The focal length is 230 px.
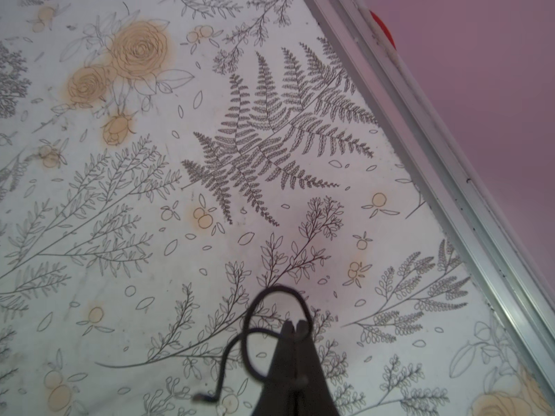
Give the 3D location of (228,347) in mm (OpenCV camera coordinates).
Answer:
(-27, 73, 134)

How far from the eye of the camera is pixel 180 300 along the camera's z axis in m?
0.141

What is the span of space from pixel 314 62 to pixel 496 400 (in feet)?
0.695

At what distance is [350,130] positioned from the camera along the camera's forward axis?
0.476ft

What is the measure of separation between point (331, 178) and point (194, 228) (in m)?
0.089

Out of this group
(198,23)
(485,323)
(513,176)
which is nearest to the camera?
(485,323)

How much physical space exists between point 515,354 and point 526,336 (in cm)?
1.7

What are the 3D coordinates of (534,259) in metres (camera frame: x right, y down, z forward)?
(0.179, 0.034, 0.148)

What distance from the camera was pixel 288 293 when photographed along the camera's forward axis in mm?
135

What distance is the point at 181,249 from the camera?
14.5cm

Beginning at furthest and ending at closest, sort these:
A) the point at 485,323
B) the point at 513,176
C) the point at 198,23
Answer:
the point at 198,23 → the point at 513,176 → the point at 485,323

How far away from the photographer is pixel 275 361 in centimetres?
7.3

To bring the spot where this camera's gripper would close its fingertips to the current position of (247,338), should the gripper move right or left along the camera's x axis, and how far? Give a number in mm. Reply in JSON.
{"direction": "left", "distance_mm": 23}

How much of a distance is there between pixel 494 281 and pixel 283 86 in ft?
0.572

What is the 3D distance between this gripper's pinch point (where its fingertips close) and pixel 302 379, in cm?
3.0

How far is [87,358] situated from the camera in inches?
5.57

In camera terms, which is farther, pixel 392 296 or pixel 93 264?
pixel 93 264

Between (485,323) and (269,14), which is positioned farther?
(269,14)

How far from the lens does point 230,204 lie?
0.146 metres

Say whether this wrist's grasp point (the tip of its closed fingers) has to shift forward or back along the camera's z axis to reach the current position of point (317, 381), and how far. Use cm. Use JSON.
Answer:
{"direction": "back", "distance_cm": 3.1}

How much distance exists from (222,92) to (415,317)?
0.574 ft

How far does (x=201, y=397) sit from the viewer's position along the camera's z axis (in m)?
0.132

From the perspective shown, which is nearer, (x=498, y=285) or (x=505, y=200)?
(x=498, y=285)

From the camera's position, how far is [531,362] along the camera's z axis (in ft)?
0.391

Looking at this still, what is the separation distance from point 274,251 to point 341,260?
40mm

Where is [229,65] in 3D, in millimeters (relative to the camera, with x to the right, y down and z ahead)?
(-32, -91, 160)

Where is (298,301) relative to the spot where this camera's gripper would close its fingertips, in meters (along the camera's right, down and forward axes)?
(0.006, 0.001, 0.038)
